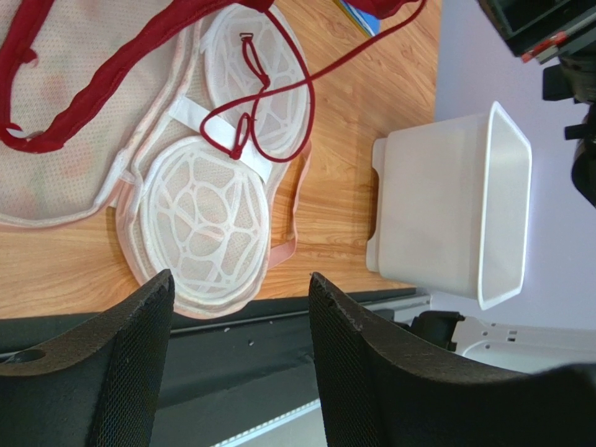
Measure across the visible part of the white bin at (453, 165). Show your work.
Physical size ≈ 23.4 cm
Edge pixels: (444, 291), (454, 119)
Size in the image = √((454 − 444)² + (291 − 119)²) = 172 px
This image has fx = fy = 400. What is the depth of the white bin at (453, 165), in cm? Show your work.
Depth = focal length × physical size / size in the image = 400 × 23.4 / 172 = 54.4 cm
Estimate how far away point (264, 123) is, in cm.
42.7
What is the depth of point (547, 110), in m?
0.743
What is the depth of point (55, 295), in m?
0.290
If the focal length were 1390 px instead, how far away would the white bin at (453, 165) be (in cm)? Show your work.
Depth = focal length × physical size / size in the image = 1390 × 23.4 / 172 = 189.1 cm
